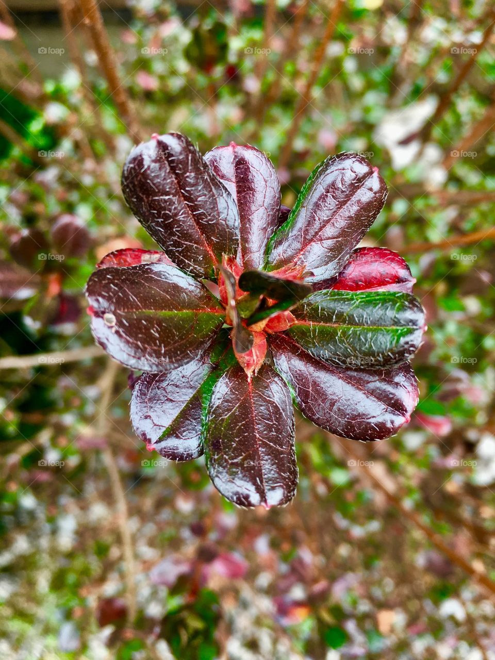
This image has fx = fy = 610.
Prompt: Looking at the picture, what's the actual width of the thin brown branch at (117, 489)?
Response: 0.3 centimetres

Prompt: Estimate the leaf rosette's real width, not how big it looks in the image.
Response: 4.6 centimetres

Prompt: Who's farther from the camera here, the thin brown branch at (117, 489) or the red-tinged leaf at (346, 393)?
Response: the thin brown branch

